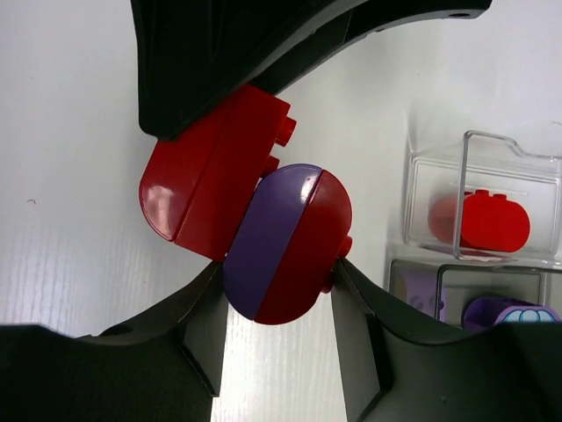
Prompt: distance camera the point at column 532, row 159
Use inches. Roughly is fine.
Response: roughly 12 in

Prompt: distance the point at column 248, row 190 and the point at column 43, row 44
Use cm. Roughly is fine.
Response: roughly 19 cm

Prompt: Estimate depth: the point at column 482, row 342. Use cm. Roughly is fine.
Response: roughly 4 cm

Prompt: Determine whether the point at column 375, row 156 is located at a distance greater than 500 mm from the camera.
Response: no

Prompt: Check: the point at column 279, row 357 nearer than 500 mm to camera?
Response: yes

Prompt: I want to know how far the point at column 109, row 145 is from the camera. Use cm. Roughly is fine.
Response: roughly 22 cm

